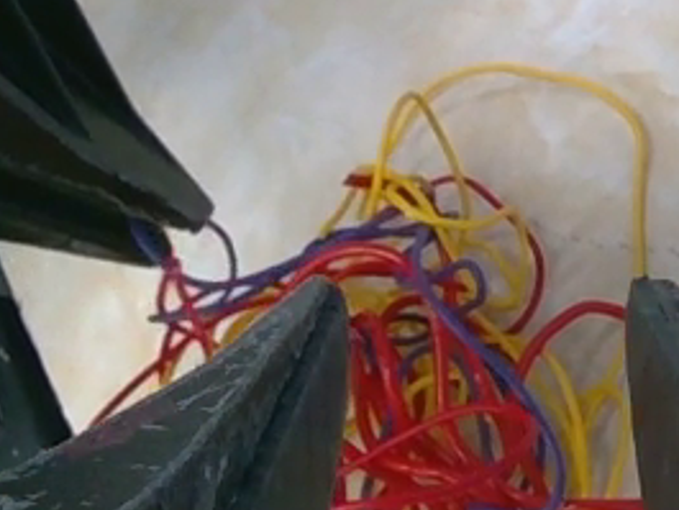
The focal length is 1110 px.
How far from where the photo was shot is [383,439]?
226 mm

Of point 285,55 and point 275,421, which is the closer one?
point 275,421

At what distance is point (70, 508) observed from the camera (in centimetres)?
7.9

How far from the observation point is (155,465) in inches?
3.47

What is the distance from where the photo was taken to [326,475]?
136 mm

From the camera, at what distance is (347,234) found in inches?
9.71

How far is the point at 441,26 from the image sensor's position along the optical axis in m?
0.30

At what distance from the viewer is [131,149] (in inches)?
9.48

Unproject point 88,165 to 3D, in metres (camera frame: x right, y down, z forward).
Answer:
(-0.047, -0.018, 0.222)

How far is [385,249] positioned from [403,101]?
0.249 ft

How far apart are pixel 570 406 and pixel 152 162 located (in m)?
0.10

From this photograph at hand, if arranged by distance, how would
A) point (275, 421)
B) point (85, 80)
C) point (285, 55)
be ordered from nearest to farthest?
point (275, 421) → point (85, 80) → point (285, 55)

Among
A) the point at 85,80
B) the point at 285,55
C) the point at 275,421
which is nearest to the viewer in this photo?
the point at 275,421

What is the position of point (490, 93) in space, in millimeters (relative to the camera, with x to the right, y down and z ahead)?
(40, -42, 284)

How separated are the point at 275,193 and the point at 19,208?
98mm

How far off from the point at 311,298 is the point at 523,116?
0.15 meters

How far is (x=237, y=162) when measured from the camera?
1.079 ft

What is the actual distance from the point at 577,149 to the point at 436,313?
62 mm

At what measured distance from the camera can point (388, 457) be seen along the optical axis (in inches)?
8.68

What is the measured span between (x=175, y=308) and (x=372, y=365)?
10.8 centimetres

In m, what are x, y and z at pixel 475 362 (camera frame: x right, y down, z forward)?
(0.028, 0.021, 0.222)
